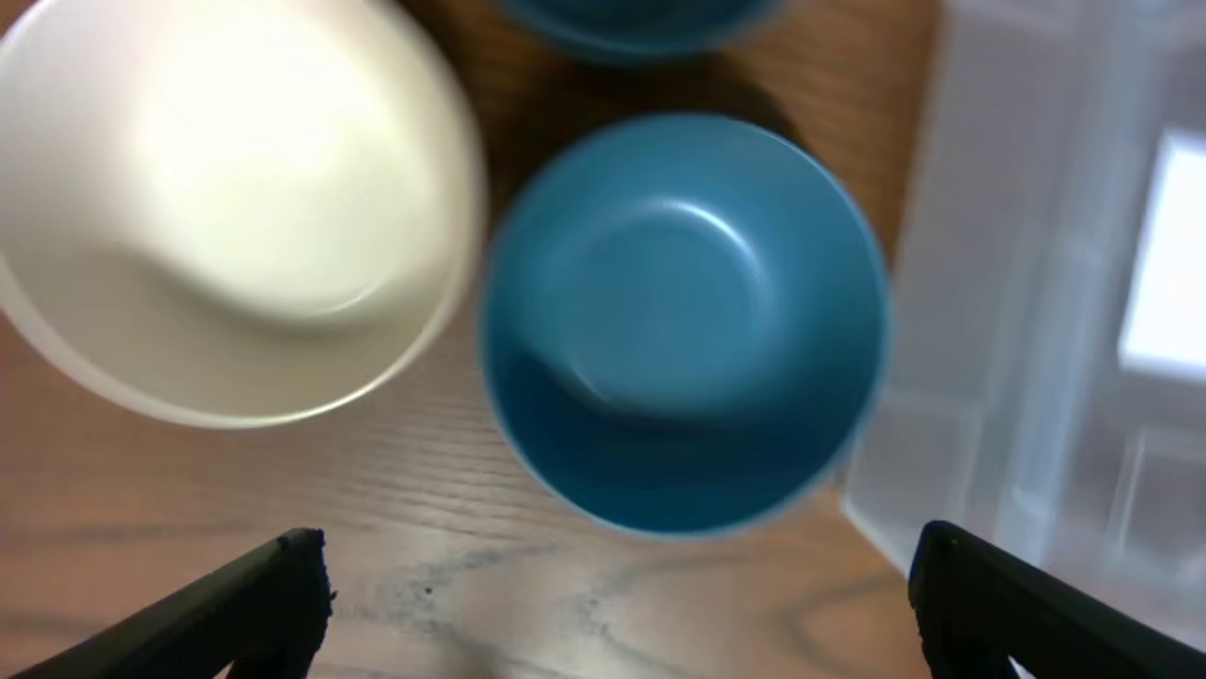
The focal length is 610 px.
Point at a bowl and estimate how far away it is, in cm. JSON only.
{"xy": [684, 308], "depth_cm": 30.4}
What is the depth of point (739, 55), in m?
0.298
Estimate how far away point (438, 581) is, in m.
0.297
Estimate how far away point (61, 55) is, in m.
0.211
